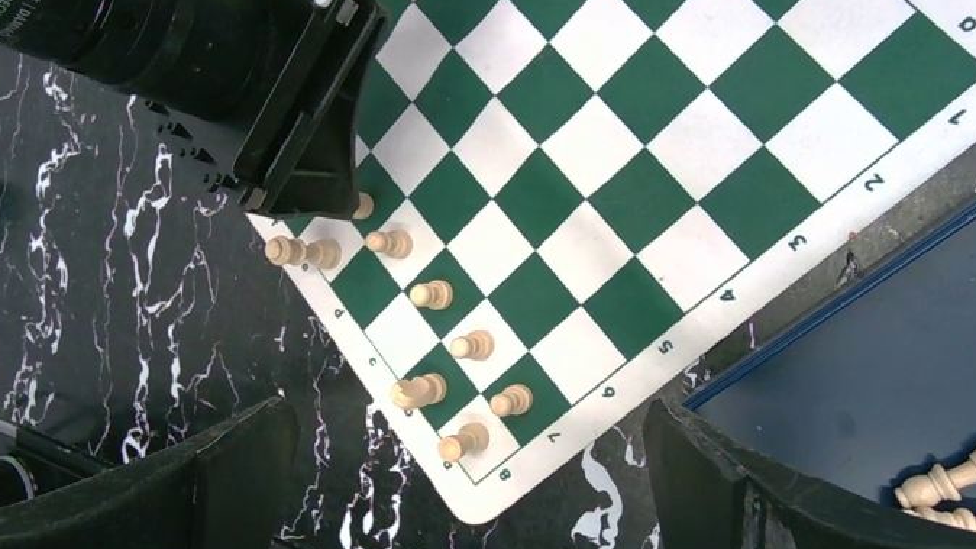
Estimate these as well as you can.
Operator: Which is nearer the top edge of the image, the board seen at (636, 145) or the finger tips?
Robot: the board seen at (636, 145)
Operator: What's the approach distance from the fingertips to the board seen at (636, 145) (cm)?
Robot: 17.9
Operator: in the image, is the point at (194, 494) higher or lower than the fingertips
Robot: lower
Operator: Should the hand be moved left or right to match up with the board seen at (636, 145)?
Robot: right
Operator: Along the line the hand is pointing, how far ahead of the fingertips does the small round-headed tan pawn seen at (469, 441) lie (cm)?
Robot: 9.0
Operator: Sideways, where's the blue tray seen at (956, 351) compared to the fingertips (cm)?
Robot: right by 19.4
